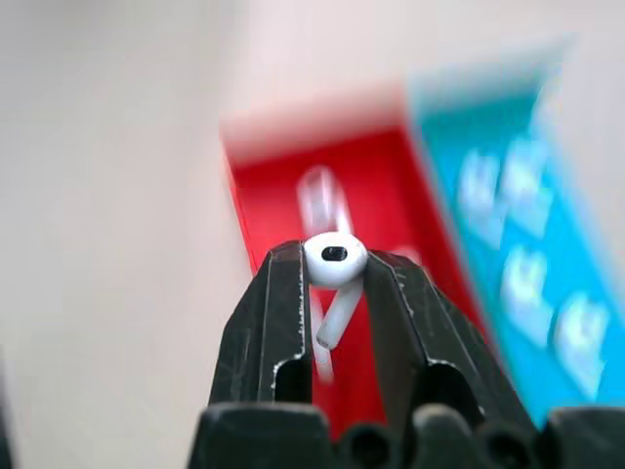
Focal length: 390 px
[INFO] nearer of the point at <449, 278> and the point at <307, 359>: the point at <307, 359>
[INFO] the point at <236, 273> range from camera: 138 mm
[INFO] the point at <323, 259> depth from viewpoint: 95 mm
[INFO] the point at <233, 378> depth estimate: 58 mm
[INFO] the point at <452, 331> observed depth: 66 mm
